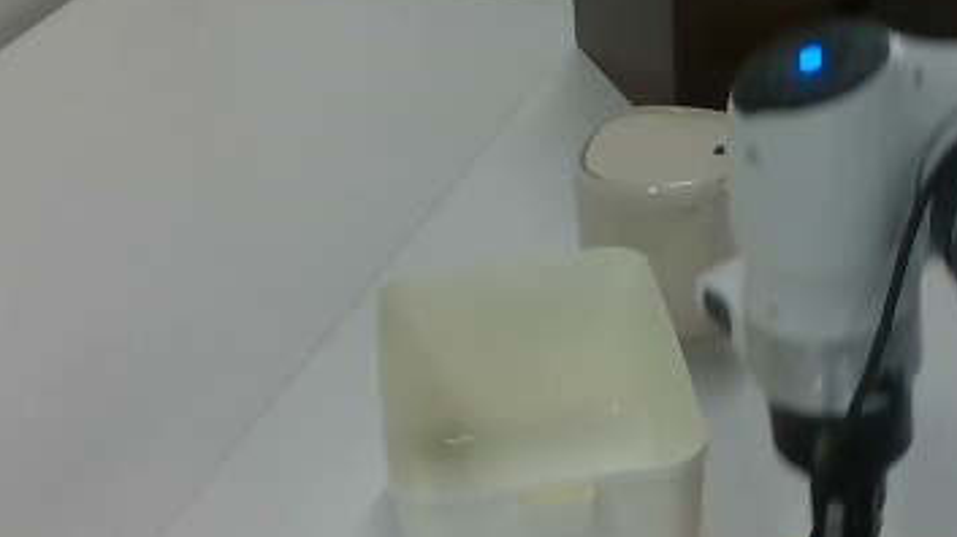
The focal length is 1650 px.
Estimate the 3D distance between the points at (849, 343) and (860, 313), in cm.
1.6
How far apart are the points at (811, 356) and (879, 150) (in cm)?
11.1
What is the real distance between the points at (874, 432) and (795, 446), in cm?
4.1
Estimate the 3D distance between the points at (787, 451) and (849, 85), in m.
0.216
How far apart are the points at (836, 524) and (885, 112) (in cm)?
23.8
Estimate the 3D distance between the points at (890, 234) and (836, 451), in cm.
13.1
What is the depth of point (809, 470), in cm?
84.3
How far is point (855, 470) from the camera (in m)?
0.836
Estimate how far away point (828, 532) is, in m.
0.855
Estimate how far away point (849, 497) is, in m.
0.853
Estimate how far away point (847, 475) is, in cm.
83.8
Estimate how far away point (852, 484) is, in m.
0.841
